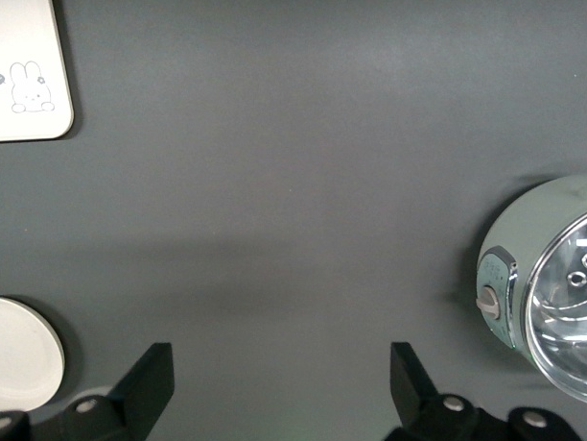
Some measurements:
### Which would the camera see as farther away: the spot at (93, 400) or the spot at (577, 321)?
The more distant is the spot at (577, 321).

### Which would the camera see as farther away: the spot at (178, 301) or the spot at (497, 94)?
The more distant is the spot at (178, 301).

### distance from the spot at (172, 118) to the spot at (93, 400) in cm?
roughly 44.1 centimetres

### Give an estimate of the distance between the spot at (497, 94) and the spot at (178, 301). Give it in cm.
Somewhere around 52.0 centimetres.

